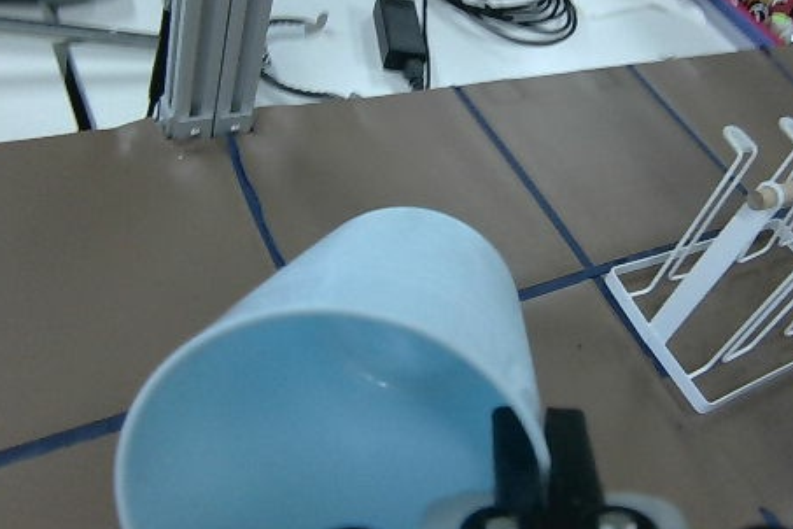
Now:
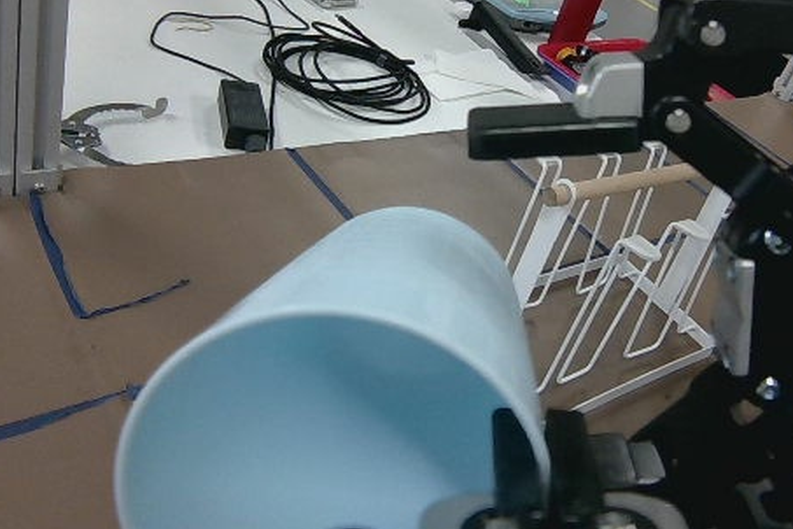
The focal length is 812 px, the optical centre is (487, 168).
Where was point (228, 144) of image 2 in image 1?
[387, 67]
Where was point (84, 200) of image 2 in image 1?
[275, 143]
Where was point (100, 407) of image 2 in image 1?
hidden
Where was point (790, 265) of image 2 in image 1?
moved
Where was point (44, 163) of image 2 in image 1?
[241, 107]
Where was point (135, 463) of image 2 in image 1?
moved
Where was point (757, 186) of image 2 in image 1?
moved
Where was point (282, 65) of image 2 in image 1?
out of view
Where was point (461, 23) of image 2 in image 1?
out of view
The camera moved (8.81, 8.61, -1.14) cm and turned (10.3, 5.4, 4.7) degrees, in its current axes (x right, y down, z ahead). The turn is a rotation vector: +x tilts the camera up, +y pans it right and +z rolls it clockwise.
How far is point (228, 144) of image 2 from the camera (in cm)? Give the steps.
Same point in image 1: (387, 67)
Lens distortion: small
With the camera's turn undone = (387, 67) rotated by (-10.3, -5.4, -4.7) degrees = (307, 225)
Shift in y = 225 - 144 = 81 px
Pixels from centre = 225 - 168 = 57 px
Depth = (focal length * move down - pixels from centre * move ahead) / shift = (812 * 8.61 - 57 * (-1.14)) / 81 = (6991.32 - (-64.98)) / 81 = 7056.3 / 81 = 87.1 cm
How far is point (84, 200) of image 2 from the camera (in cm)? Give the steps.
Same point in image 1: (275, 143)
Lens distortion: small
With the camera's turn undone = (275, 143) rotated by (-10.3, -5.4, -4.7) degrees = (192, 313)
Shift in y = 313 - 200 = 113 px
Pixels from centre = 313 - 168 = 145 px
Depth = (focal length * move down - pixels from centre * move ahead) / shift = (812 * 8.61 - 145 * (-1.14)) / 113 = (6991.32 - (-165.3)) / 113 = 7156.62 / 113 = 63.3 cm
